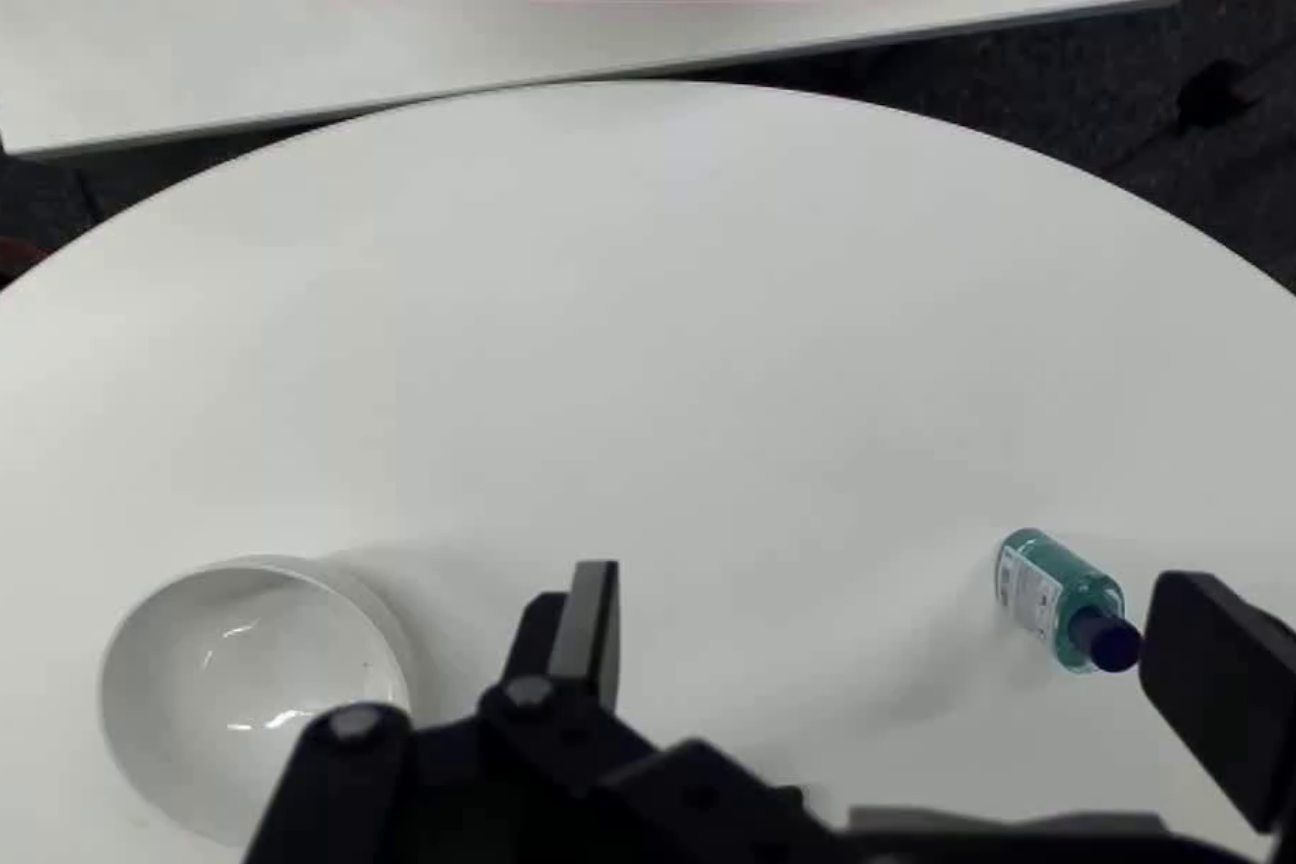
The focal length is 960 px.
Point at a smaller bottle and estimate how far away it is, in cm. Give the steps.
Pixel: (1047, 588)
Edge pixels: (1036, 637), (1099, 570)
Size in the image = √((1099 − 1036)² + (637 − 570)²) = 92 px
True size ≈ 4.3 cm
Depth = focal length × true size / size in the image = 960 × 4.3 / 92 = 44.9 cm
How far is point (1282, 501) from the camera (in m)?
0.52
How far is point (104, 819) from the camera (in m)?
0.56
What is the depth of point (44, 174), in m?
1.22
